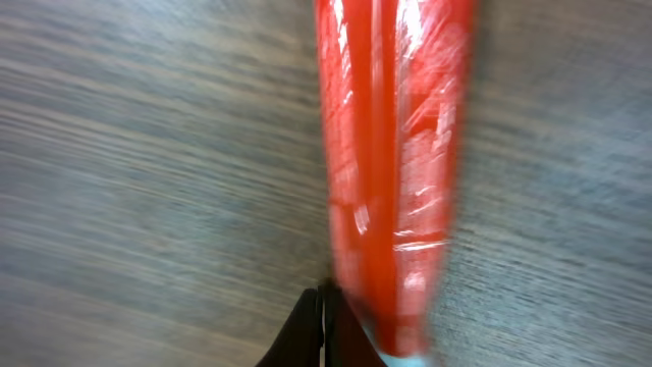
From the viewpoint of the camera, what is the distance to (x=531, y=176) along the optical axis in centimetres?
7.8

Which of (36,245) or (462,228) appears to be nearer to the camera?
(462,228)

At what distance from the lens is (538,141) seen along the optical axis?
7.4 cm

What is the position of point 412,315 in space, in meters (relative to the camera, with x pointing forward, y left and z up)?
(0.094, -0.026, -0.038)

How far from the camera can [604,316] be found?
0.090m

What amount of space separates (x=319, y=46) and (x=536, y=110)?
1.96 inches

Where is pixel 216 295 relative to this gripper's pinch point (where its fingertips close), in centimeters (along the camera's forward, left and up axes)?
(1.0, 3.4, -0.1)

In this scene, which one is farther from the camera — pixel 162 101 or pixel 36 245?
pixel 36 245

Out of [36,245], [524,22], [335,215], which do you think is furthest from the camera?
[36,245]

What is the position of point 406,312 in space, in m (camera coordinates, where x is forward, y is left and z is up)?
(0.094, -0.024, -0.037)

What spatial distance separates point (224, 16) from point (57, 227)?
0.281 feet

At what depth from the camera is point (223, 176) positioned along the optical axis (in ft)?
0.291

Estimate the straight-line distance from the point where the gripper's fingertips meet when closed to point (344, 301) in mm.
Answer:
16

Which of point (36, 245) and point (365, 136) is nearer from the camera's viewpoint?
point (365, 136)

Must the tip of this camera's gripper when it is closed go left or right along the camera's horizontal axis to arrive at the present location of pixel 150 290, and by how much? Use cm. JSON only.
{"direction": "left", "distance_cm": 5.7}

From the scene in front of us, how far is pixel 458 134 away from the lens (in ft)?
0.249

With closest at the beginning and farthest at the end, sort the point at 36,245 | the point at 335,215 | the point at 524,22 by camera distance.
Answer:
the point at 524,22, the point at 335,215, the point at 36,245

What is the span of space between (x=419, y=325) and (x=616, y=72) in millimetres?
78

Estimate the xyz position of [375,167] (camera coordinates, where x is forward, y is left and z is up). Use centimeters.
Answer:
(7.9, -1.3, 0.4)

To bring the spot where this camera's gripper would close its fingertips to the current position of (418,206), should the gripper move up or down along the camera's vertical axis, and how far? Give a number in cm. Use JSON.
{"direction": "up", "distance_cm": 2.9}

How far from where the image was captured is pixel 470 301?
0.093 meters

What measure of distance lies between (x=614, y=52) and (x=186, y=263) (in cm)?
11.9

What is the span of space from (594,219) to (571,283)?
0.019 metres

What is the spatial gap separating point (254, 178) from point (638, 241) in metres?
0.097

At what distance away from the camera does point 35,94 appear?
8.7 cm

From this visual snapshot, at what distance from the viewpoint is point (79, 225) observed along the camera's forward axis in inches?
4.00

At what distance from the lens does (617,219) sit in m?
0.079
